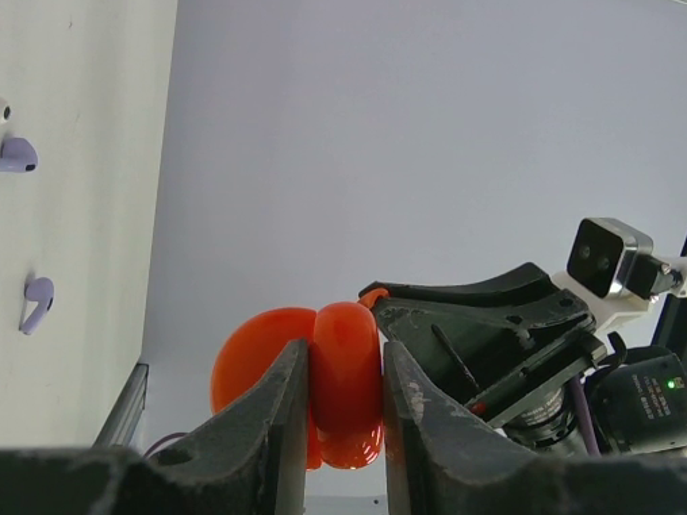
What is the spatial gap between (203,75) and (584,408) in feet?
2.148

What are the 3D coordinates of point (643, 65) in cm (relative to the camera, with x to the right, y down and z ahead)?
(48.5, -31.1, 85.0)

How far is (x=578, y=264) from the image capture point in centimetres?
33.5

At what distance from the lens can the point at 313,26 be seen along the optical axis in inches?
30.00

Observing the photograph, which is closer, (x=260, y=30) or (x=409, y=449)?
(x=409, y=449)

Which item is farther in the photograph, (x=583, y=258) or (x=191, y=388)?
(x=191, y=388)

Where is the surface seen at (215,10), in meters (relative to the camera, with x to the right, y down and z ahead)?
(-0.176, -0.340, 0.738)

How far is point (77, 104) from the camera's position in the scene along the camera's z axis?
1.128ft

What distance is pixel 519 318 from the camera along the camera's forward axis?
0.950 feet

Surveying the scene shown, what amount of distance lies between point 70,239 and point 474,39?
0.660 m

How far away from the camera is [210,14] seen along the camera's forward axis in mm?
738

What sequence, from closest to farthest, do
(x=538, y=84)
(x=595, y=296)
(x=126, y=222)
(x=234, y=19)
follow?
(x=595, y=296), (x=126, y=222), (x=234, y=19), (x=538, y=84)

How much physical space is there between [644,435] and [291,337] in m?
0.264

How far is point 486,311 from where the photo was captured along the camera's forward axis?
0.291m

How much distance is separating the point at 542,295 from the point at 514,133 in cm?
58.4

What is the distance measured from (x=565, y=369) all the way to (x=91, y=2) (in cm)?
36.9

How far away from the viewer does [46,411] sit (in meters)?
0.360

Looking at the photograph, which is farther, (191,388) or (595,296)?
(191,388)

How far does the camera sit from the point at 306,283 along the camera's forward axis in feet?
2.734

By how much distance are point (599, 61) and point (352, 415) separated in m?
0.884

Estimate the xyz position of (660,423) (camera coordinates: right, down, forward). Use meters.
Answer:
(0.193, 0.101, 0.310)

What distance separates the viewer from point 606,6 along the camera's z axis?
2.693 feet

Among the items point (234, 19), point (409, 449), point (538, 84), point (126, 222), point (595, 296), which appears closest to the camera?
point (409, 449)
